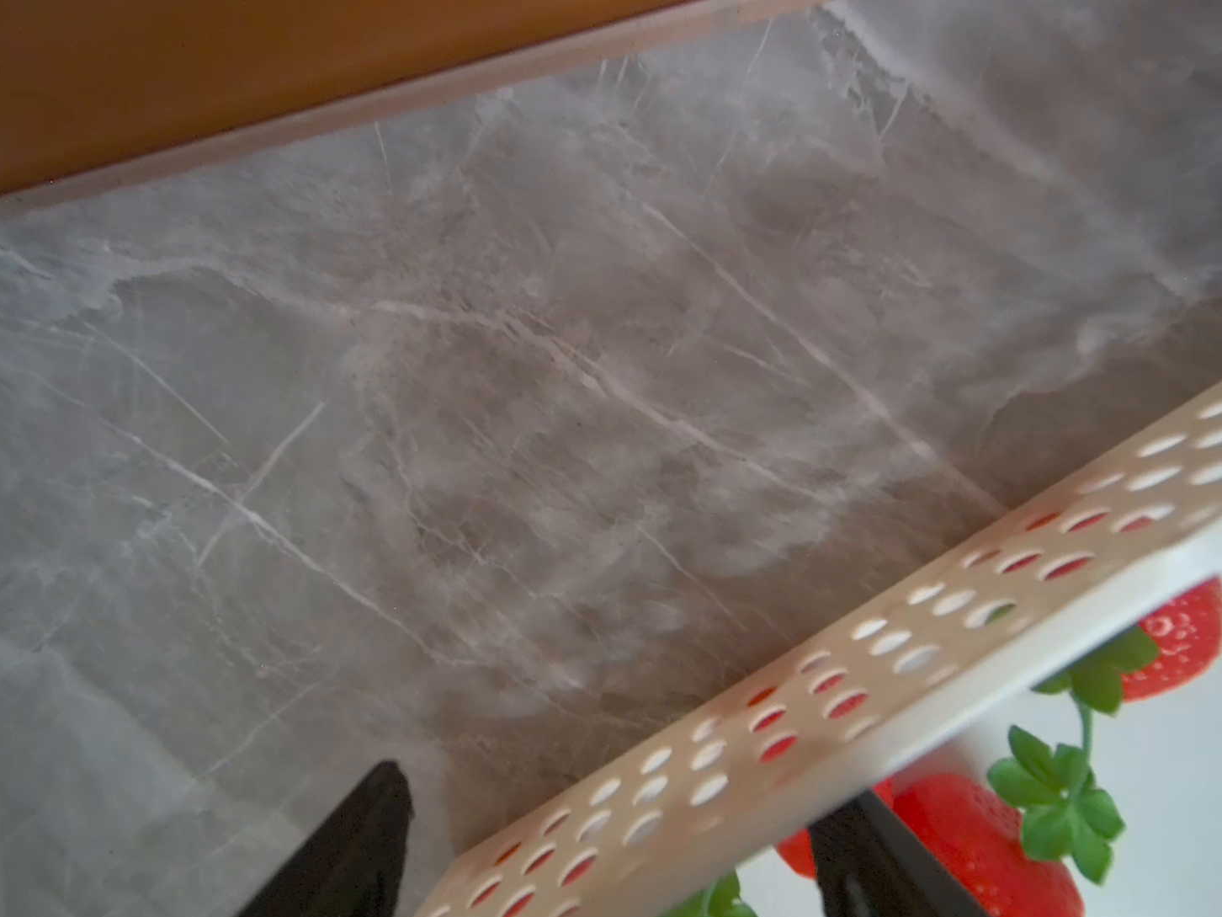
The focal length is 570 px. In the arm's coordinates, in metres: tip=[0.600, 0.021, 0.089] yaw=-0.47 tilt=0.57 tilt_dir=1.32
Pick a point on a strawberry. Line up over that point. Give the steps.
Strawberry: pixel (984, 857)
Where the gripper would land: (649, 680)
Gap right in the picture ≈ 0.077 m
Gap up in the picture ≈ -0.030 m
Picture right, in the arm's axes = (cos(yaw), sin(yaw)) = (cos(-0.47), sin(-0.47)) = (0.892, -0.453)
Picture up, in the arm's axes = (-sin(yaw), cos(yaw)) = (0.453, 0.892)
Move = gap right × picture right + gap up × picture up = 0.077 × (0.892, -0.453) + (-0.030) × (0.453, 0.892) = (0.055, -0.062) m
New position = tip + move = (0.600, 0.021) + (0.055, -0.062) = (0.655, -0.041) m
Distance to move = √(0.055² + (-0.062)²) = 0.083 m
Lined up already (within 0.02 m)? 0.083 ≥ 0.02, so no
